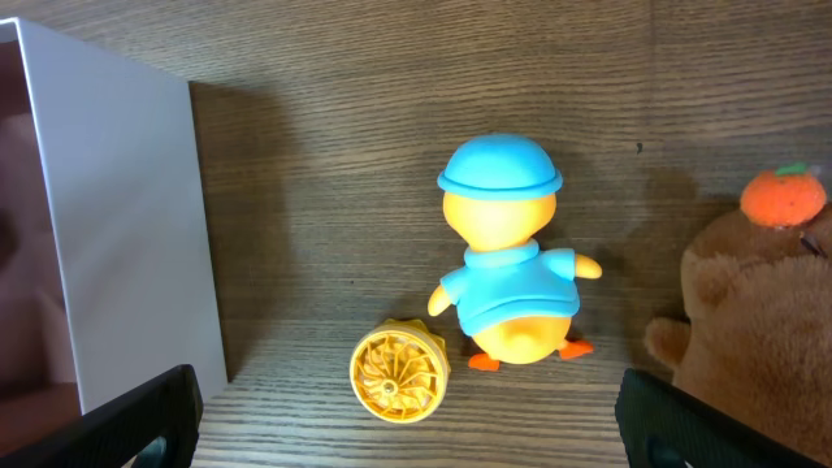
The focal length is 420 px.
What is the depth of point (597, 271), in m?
0.19
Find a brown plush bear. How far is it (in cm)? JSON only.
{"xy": [746, 324], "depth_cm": 14.7}
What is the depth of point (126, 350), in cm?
20.2
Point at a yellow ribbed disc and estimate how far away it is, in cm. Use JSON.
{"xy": [398, 372], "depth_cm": 21.3}
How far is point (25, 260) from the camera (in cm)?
27.1
